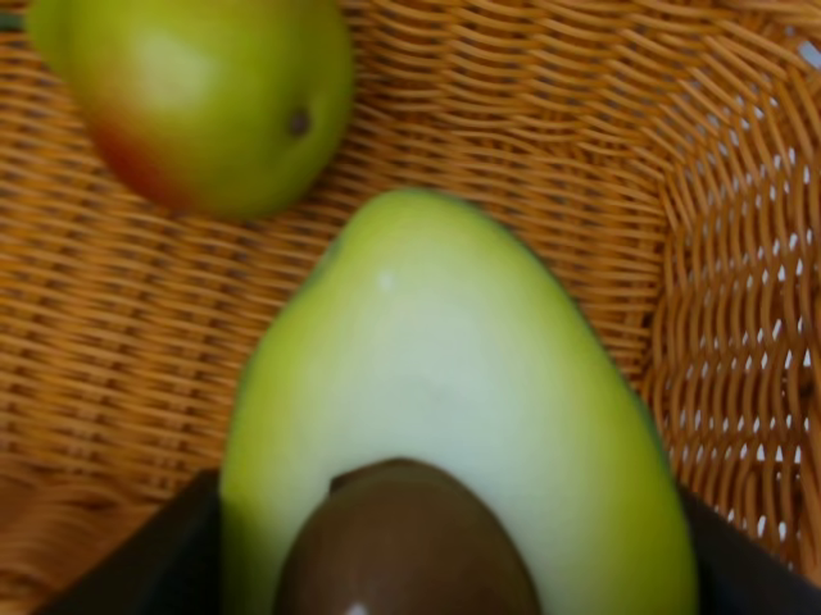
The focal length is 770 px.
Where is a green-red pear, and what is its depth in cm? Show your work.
Pixel: (207, 96)
Opposite edges: (81, 110), (350, 110)
Size in the image = 350 - 81 = 269 px
Real size ≈ 6.2 cm
Depth = focal length · real size / size in the image = 770 · 6.2 / 269 = 17.7 cm
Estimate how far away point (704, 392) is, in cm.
20.6
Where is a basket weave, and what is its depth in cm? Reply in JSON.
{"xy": [104, 347], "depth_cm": 21.7}
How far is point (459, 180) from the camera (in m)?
0.235
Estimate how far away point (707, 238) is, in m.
0.223
